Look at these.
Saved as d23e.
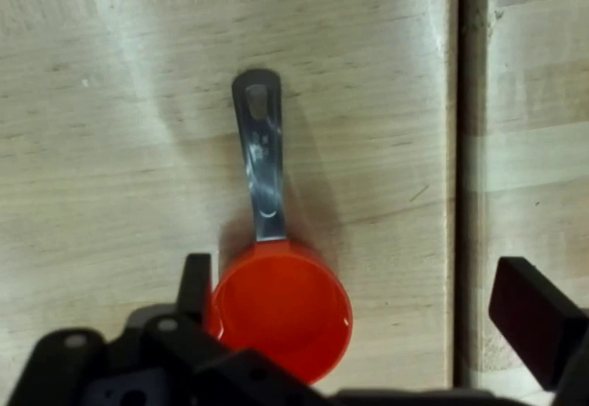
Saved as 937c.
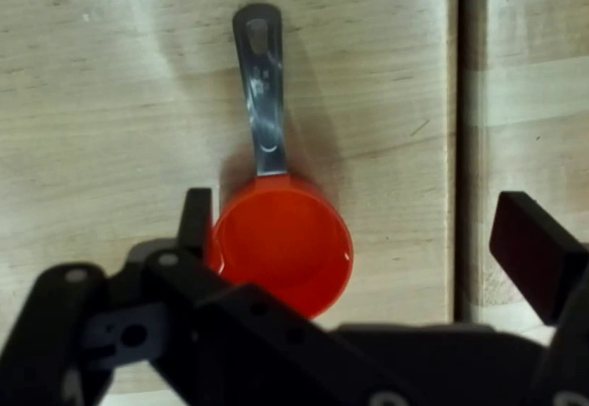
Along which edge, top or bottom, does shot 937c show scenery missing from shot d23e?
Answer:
bottom
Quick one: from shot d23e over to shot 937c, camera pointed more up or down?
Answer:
down
